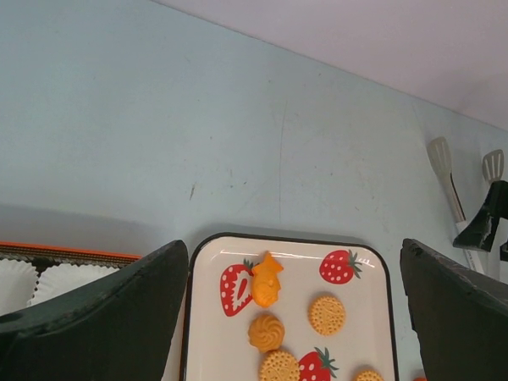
Compared with the jaws, the strawberry-print tray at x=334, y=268 is off to the right.
Measured sideways from the fingers, the position of the golden cookie at x=278, y=374 is 0.7 inches to the left.
Along the gripper's pointing direction, the strawberry-print tray lies ahead of the fingertips by 6.3 inches.
Along the tool axis, the golden cookie at x=278, y=374 sits beyond the tool tip by 1.1 inches.
